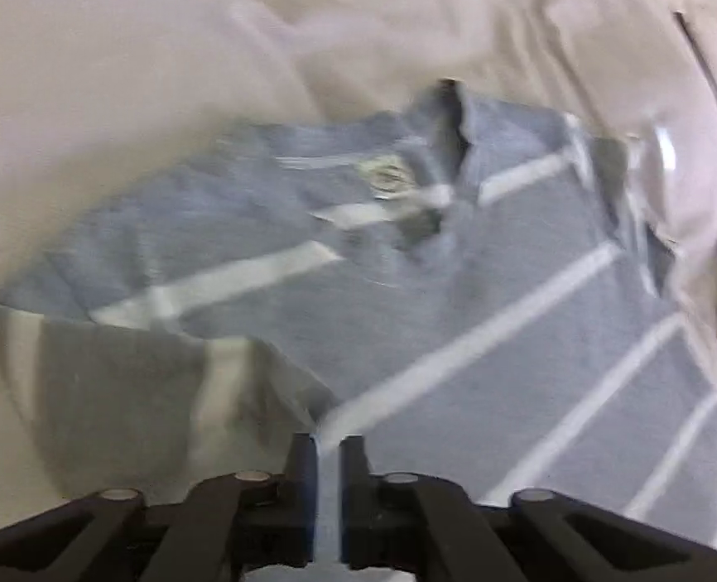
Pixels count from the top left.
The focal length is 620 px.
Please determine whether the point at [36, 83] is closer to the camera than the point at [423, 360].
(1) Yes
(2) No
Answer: 1
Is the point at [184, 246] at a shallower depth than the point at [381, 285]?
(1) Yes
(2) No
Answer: 1
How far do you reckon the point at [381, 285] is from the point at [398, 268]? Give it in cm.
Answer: 1.7 cm
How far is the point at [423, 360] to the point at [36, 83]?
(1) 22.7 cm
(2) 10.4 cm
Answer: 1
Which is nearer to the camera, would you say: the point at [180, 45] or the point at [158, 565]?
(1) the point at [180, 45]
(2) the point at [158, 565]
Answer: 2
